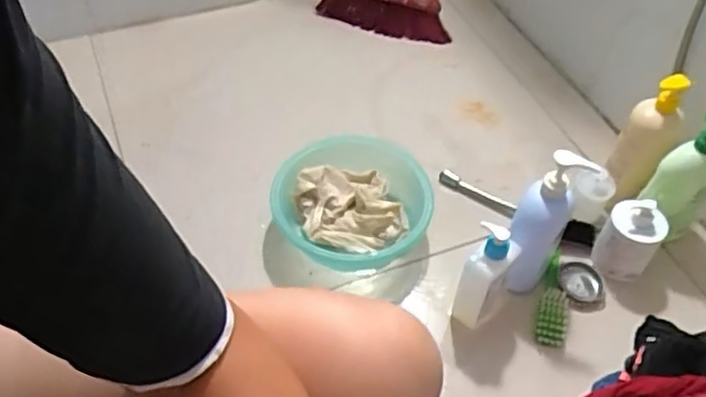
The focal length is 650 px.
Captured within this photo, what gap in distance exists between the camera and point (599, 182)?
3.636 feet

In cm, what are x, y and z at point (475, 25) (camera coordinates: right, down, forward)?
(28.7, -40.4, 152.4)

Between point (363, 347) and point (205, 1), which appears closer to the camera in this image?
point (363, 347)

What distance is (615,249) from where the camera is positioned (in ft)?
3.44

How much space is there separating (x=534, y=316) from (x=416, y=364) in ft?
2.17

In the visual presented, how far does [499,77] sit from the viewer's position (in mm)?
1454

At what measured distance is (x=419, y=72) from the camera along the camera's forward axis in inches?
58.22

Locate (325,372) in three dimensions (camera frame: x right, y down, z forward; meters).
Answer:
(-0.018, 0.113, 0.425)

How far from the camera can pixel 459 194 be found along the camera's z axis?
120.0 centimetres

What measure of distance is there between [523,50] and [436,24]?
0.675ft

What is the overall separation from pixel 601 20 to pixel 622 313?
0.67 m

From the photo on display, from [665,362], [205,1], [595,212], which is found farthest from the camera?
[205,1]

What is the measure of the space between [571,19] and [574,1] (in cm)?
4.1

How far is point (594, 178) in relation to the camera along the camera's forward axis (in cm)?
111.5

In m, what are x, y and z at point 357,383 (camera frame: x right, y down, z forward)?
(0.003, 0.119, 0.420)

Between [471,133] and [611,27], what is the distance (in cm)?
37.1

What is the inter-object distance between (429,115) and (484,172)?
0.18 m

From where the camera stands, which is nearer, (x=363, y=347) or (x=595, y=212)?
(x=363, y=347)

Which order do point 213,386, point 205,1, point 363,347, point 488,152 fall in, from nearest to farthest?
point 213,386 < point 363,347 < point 488,152 < point 205,1

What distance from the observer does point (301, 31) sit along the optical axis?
60.24 inches

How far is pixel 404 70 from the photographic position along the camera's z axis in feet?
4.88

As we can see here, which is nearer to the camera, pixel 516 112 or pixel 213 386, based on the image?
pixel 213 386

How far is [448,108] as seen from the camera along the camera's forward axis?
1374 mm
